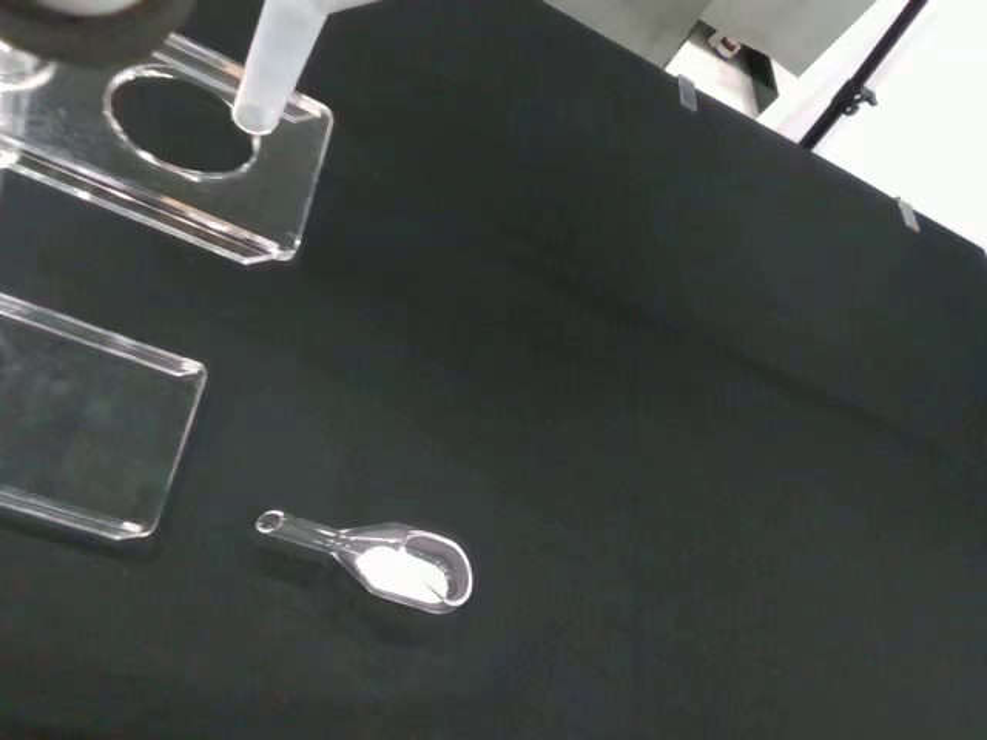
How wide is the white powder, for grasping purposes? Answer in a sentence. It measures about 0.8 inches.
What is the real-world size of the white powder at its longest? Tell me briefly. Best guess, 1.9 inches.
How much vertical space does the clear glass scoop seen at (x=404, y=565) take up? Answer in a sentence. It stands 0.9 inches high.
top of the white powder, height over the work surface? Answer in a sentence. It reaches 0.6 inches.
